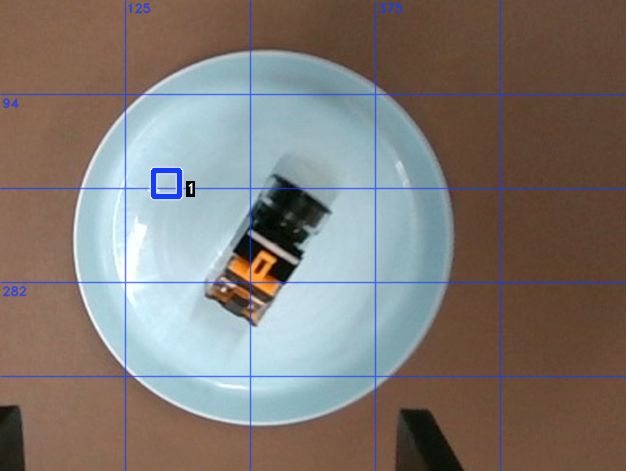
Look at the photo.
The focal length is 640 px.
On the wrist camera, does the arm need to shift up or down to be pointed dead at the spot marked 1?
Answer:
up
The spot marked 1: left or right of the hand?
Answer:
left
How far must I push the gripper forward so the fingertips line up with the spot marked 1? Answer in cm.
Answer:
15.8
